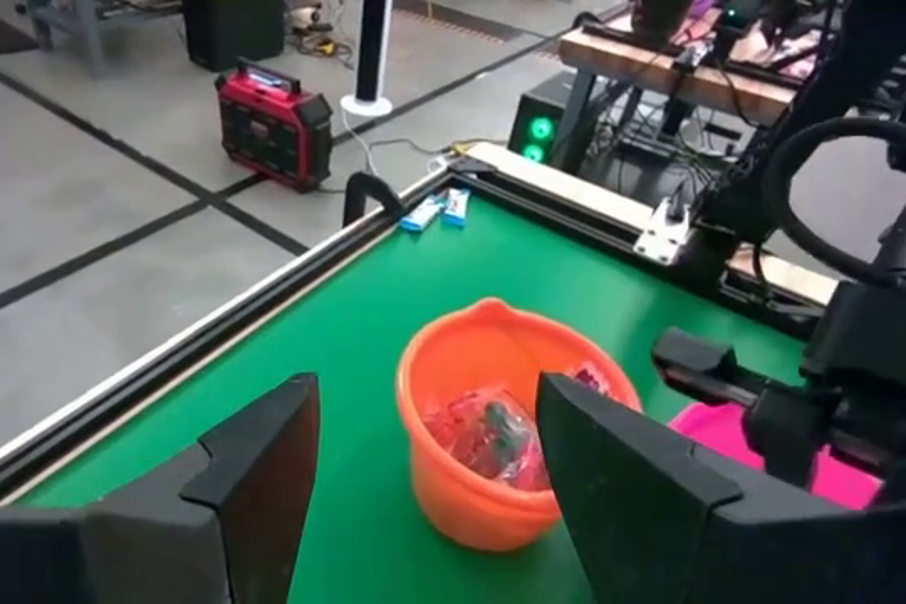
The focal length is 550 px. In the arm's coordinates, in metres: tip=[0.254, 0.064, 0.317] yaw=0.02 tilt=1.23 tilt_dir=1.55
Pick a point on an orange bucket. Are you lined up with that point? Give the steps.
Orange bucket: at (507, 445)
Where the gripper would land if lowered straight down: below the image
Error right in the image ≈ 0.101 m
Error up in the image ≈ 0.168 m
Image right, in the arm's axes = (cos(yaw), sin(yaw)) = (cos(0.02), sin(0.02)) = (1.000, 0.020)
Image up, in the arm's axes = (-sin(yaw), cos(yaw)) = (-0.020, 1.000)
Move = error right × image right + error up × image up = 0.101 × (1.000, 0.020) + 0.168 × (-0.020, 1.000) = (0.098, 0.170) m
New position = tip + move = (0.254, 0.064) + (0.098, 0.170) = (0.352, 0.234) m
Distance to move = √(0.098² + 0.170²) = 0.196 m
Lined up (within 0.02 m)? 0.196 ≥ 0.02, so no
